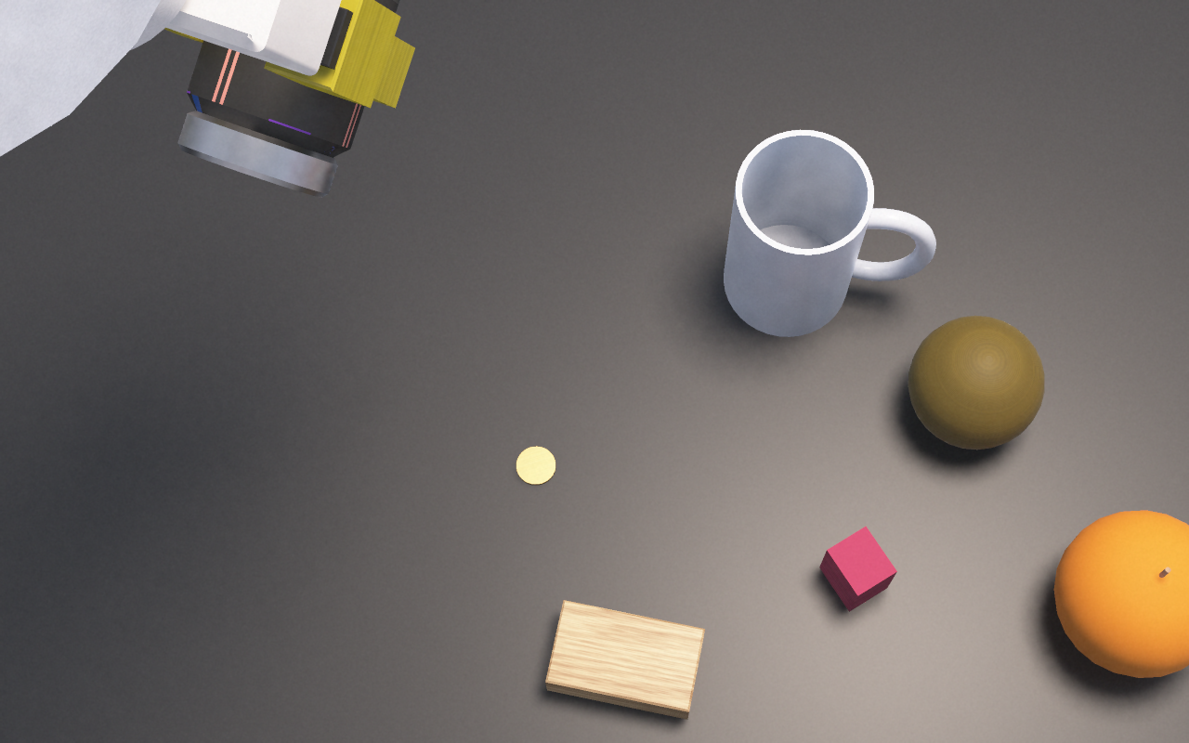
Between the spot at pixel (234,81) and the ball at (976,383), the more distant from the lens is the ball at (976,383).
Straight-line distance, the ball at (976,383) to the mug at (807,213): 13.8 centimeters.
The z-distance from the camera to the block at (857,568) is 85.6 centimeters.
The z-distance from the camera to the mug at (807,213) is 93.4 centimeters.
